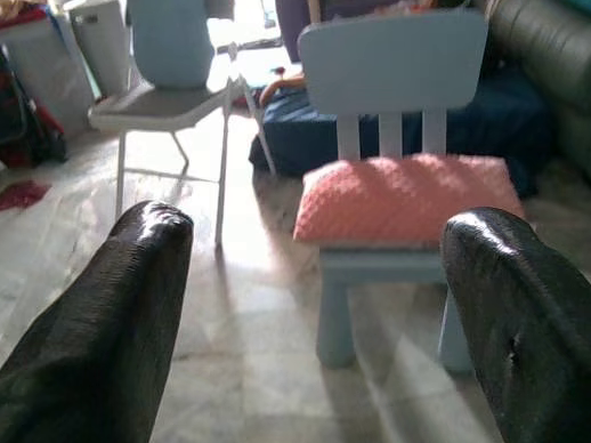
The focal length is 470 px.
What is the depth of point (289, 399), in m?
0.93
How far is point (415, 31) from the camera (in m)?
0.88
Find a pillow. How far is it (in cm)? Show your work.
Location: (375, 202)
Edge pixels: (301, 200), (518, 200)
Apparent span = 518 − 301 = 217 px
True span ≈ 39.7 cm
Distance = focal length × true span ÷ apparent span = 470 × 39.7 ÷ 217 = 86.0 cm
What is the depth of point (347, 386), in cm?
94.0
